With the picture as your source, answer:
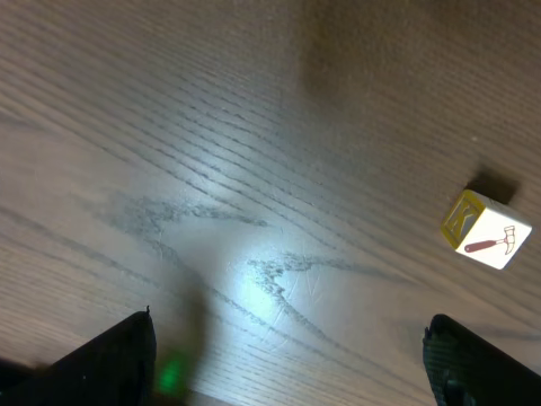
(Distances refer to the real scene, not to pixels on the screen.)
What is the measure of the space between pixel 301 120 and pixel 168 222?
10.7 centimetres

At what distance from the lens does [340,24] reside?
187 millimetres

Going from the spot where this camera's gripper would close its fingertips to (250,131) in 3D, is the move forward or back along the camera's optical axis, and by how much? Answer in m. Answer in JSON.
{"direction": "forward", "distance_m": 0.117}

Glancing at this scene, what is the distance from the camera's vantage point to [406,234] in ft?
0.748

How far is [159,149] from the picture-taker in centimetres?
22.1

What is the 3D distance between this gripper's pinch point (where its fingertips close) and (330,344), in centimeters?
18.9

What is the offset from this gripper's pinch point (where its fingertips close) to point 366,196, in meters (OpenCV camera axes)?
(0.055, -0.038, 0.126)

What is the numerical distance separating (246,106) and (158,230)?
0.100 meters

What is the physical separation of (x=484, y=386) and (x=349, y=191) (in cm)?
16.1

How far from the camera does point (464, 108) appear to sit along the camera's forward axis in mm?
197

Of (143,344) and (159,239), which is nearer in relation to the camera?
(143,344)

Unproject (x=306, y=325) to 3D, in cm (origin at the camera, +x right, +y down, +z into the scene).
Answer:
(2.6, 8.8, 26.1)

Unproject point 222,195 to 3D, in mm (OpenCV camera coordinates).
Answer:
(-29, -5, 229)

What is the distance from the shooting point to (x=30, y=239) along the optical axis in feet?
0.832

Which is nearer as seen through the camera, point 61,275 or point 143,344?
point 143,344

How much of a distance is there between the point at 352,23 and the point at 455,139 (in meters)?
0.087

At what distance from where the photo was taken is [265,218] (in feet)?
0.762

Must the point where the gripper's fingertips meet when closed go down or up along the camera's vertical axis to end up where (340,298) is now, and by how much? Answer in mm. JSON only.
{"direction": "down", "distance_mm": 32}

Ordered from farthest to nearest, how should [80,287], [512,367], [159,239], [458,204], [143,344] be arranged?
[80,287] > [159,239] > [458,204] > [143,344] > [512,367]

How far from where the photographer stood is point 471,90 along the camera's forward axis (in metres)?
0.193

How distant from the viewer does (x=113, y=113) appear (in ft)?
0.708

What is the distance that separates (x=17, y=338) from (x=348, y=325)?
9.98 inches

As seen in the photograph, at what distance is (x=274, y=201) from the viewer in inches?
8.96

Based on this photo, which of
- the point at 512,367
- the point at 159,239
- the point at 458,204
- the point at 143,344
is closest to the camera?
the point at 512,367

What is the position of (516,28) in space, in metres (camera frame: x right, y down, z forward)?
(0.127, -0.090, 0.180)

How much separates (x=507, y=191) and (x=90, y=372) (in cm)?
23.0

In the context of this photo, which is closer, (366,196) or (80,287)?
(366,196)
